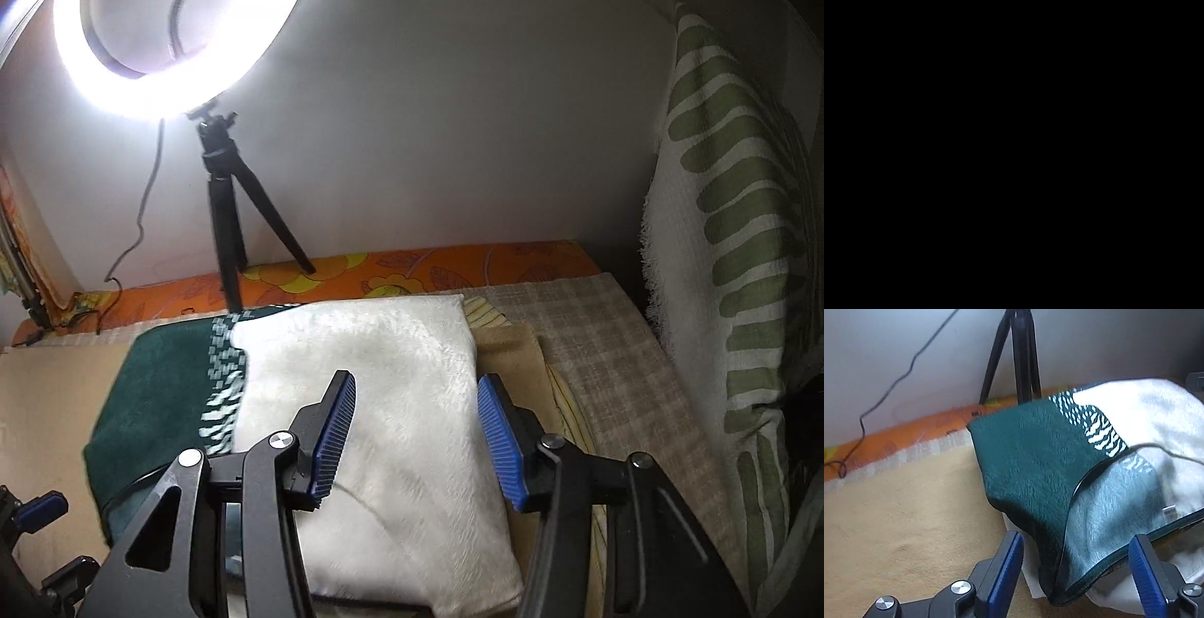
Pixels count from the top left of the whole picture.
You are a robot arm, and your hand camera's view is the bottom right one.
### Estimate how far from the lens the surface at (962,356) is.
~34.5 cm

### Estimate how far from the lens the surface at (1011,471) is.
~18.3 cm

### Estimate how far from the lens the surface at (900,343) is.
~30.4 cm

